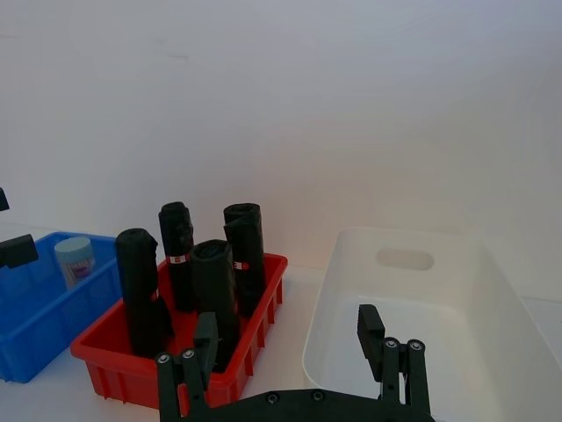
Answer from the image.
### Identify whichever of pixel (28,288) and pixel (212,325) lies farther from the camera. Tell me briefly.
Probably pixel (28,288).

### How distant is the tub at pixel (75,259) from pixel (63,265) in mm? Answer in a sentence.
It's about 20 millimetres.

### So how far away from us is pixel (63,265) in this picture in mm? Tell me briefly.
Close to 518 millimetres.

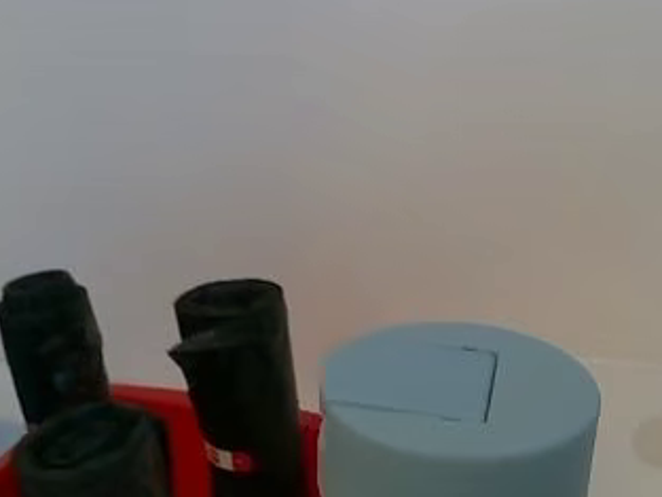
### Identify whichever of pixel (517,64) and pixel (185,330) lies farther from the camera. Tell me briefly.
Probably pixel (517,64).

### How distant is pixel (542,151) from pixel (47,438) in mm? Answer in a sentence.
It's about 282 millimetres.

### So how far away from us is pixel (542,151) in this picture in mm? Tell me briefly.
Close to 436 millimetres.

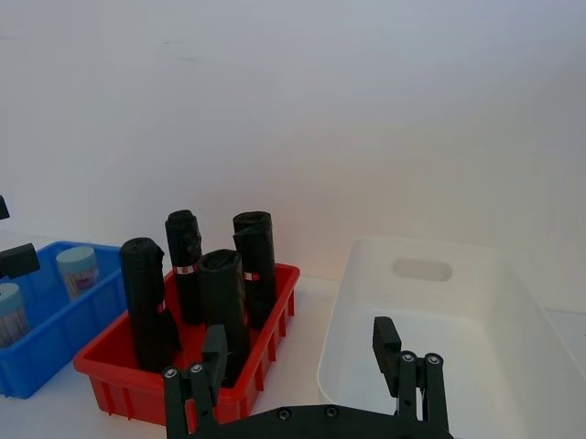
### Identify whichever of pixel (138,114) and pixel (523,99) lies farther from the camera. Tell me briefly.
Probably pixel (138,114).

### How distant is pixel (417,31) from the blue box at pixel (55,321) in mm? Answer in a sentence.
It's about 556 millimetres.

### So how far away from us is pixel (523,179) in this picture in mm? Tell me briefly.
Close to 474 millimetres.

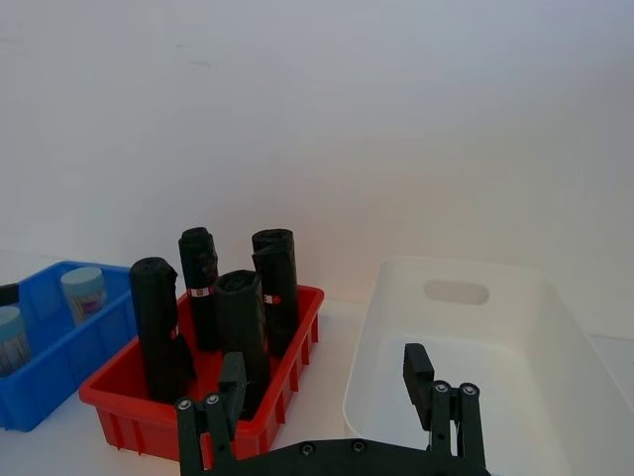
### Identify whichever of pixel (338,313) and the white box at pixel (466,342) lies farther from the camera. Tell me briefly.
Probably pixel (338,313).

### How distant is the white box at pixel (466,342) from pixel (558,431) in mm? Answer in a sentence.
It's about 151 millimetres.

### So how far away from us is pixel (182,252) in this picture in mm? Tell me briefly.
Close to 453 millimetres.

